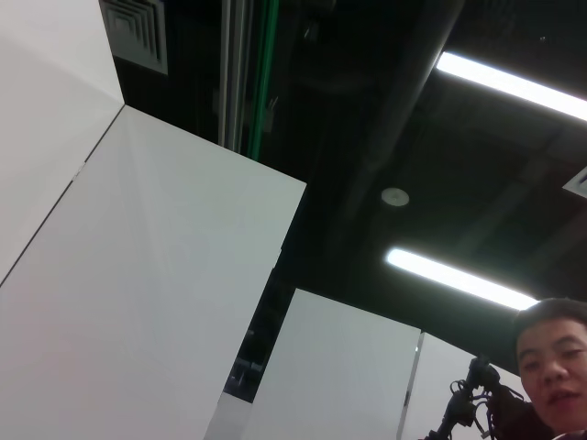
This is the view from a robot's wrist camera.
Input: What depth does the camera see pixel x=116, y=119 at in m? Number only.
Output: 1.05
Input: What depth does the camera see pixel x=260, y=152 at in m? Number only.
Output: 3.10
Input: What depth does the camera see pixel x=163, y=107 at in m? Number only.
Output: 3.19
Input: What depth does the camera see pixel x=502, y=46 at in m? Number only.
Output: 2.37
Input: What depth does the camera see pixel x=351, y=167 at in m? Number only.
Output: 3.39
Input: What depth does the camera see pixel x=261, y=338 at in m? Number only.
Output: 4.81
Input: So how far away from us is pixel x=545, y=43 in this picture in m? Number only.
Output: 2.28
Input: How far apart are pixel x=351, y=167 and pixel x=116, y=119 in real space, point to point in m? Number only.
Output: 2.45
